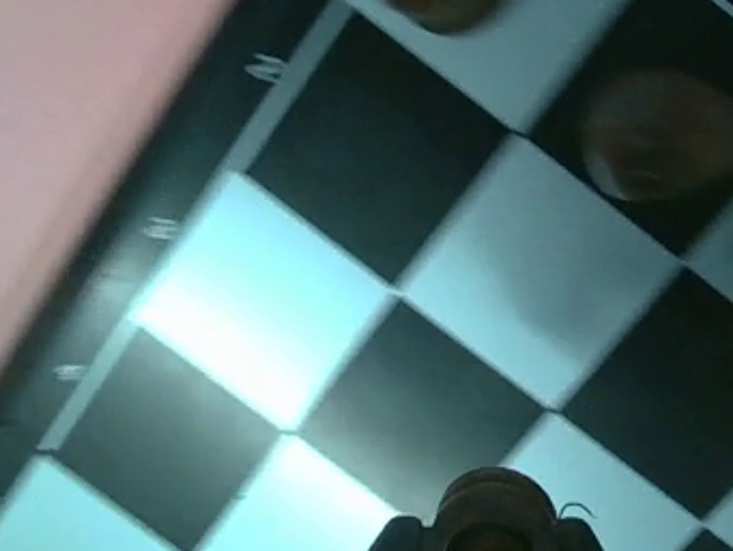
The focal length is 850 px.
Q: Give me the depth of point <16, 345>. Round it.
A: Depth: 0.16 metres.
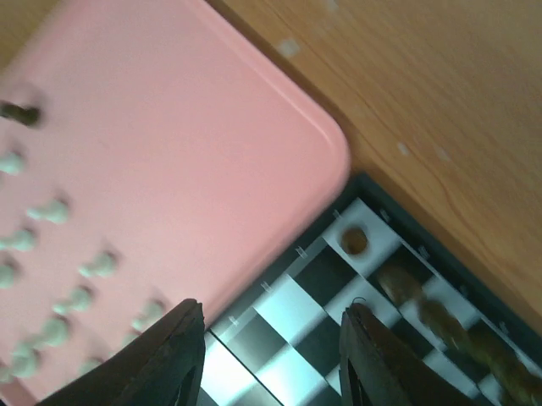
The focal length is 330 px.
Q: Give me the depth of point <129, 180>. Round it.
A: Depth: 0.23 metres.
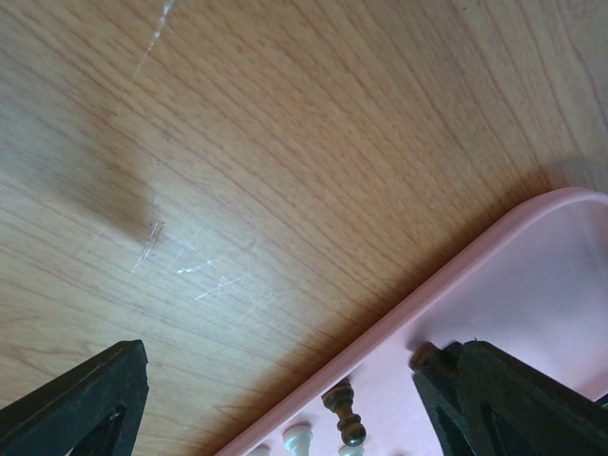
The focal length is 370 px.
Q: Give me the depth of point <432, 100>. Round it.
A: Depth: 0.11 metres.
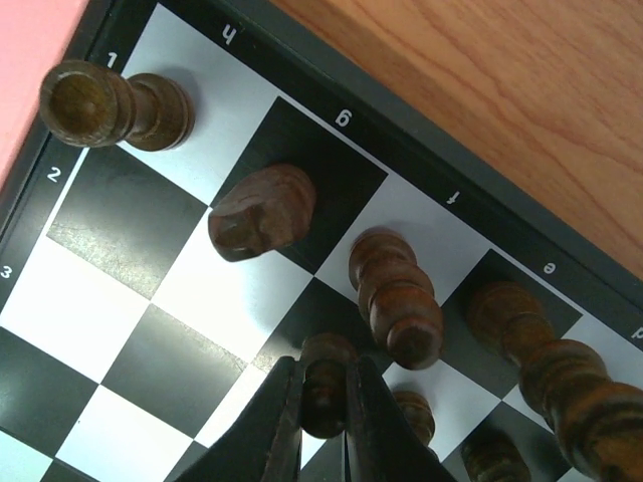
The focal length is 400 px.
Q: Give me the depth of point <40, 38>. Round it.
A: Depth: 0.10 metres.
